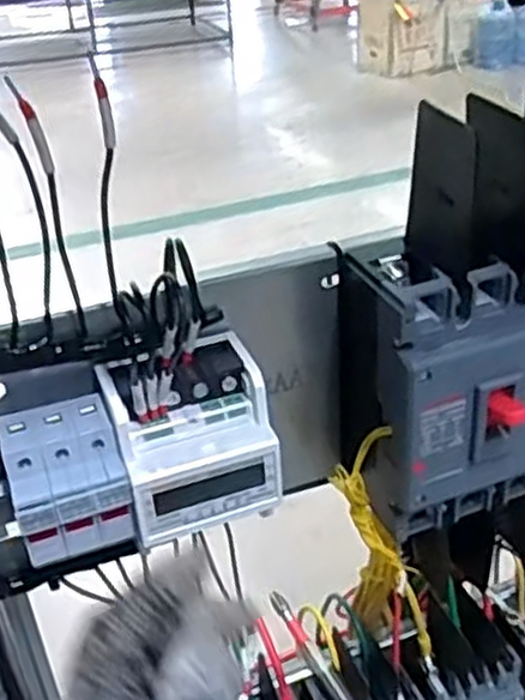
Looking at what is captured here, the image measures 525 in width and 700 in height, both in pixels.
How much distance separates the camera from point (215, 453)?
0.399 meters

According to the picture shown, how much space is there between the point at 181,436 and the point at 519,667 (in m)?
0.377

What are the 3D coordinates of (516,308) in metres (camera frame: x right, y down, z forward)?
(0.134, -0.022, 0.425)

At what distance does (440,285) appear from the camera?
1.337ft

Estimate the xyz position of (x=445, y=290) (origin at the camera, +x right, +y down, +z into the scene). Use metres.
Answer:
(0.091, -0.030, 0.404)

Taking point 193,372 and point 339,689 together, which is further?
point 193,372

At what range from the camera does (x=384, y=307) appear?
41.5cm

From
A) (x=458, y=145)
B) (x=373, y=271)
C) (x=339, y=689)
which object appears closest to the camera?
(x=339, y=689)

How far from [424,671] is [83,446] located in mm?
354

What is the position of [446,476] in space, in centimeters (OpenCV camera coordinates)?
(10.2, 7.0, 45.0)

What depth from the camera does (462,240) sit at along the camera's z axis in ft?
1.320

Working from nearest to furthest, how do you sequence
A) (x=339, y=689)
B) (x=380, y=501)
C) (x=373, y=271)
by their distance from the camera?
1. (x=339, y=689)
2. (x=373, y=271)
3. (x=380, y=501)

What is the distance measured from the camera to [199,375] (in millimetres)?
411

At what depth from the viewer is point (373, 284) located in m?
0.418

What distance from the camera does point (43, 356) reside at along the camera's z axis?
408 millimetres

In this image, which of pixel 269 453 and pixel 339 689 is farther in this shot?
pixel 269 453

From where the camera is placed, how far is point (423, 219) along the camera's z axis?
0.428 m

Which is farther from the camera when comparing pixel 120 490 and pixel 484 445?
pixel 484 445

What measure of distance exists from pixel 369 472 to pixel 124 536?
149 millimetres

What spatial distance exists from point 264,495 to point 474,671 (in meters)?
0.299

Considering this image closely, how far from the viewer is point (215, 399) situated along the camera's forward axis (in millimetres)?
414

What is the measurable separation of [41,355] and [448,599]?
0.368 m
